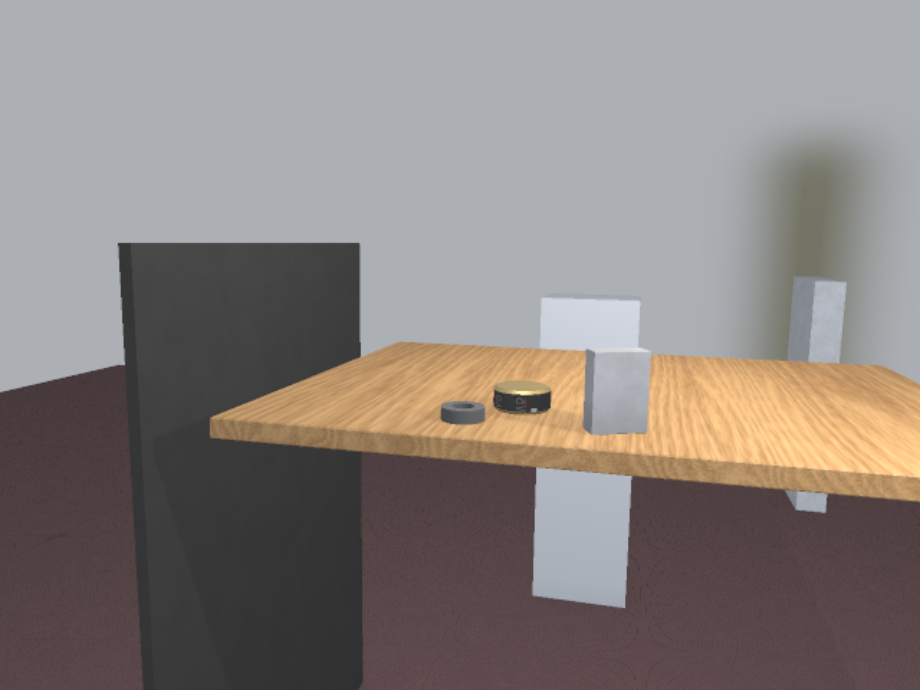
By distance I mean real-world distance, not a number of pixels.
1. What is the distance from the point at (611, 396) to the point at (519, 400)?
Approximately 14.8 cm
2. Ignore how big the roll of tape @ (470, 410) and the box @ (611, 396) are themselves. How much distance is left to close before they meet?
Approximately 13.5 cm
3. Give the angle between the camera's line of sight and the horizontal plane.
Approximately 8 degrees
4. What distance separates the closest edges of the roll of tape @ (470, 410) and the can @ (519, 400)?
Approximately 3.8 cm
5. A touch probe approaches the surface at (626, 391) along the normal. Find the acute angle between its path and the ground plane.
Approximately 0 degrees
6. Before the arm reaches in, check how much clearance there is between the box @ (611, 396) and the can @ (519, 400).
Approximately 9.0 cm
